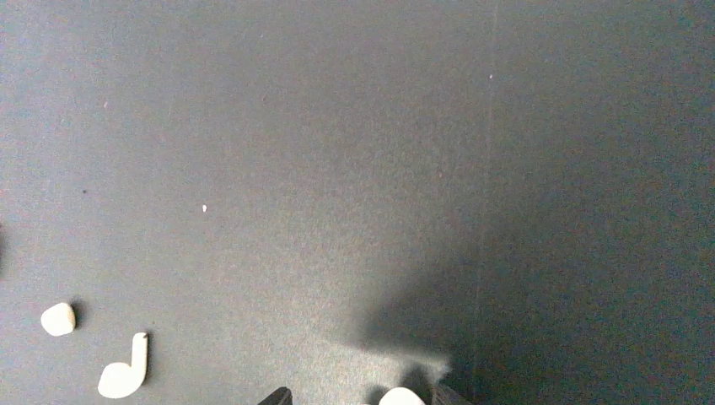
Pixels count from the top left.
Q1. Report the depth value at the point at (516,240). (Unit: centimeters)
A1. 10.1 cm

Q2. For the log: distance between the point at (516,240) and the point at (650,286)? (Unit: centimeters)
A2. 3.1 cm

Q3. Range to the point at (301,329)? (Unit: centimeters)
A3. 13.7 cm

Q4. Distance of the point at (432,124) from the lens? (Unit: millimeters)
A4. 115 mm

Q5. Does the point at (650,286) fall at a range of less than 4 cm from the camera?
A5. No

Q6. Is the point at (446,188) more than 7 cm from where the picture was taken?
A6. Yes

